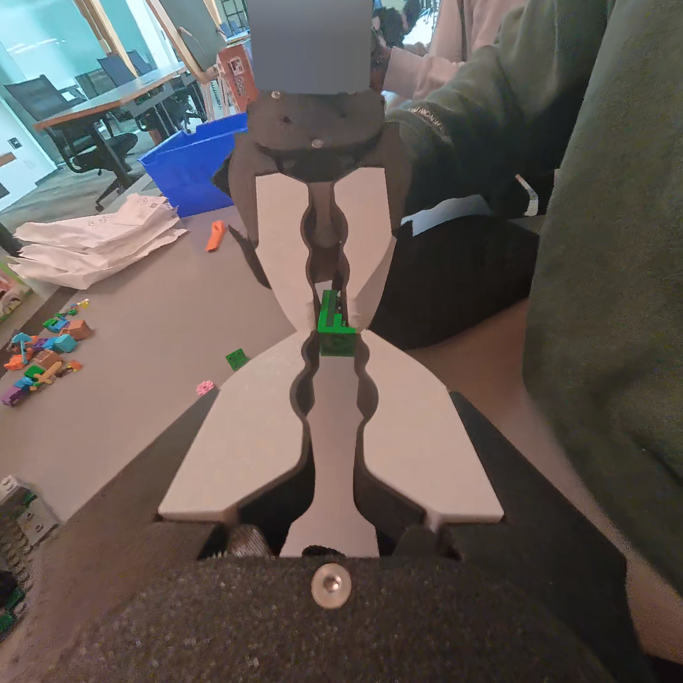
What's the depth to point (234, 512)?
a. 25.0 cm
b. 3.0 cm
c. 6.1 cm
d. 12.3 cm
c
Could you estimate how far point (370, 181) is from the camera?
a. 24.3 cm
b. 11.8 cm
c. 17.0 cm
c
Which object lies further away from the lens, point (385, 183) or point (504, 137)?
a. point (504, 137)
b. point (385, 183)
a
how far away is point (454, 191) from the camera in this shot
a. 33.6 cm
b. 66.0 cm
c. 47.1 cm
d. 24.0 cm
a
Is point (585, 132) more remote from the camera than point (273, 392)?
a. Yes
b. No
a
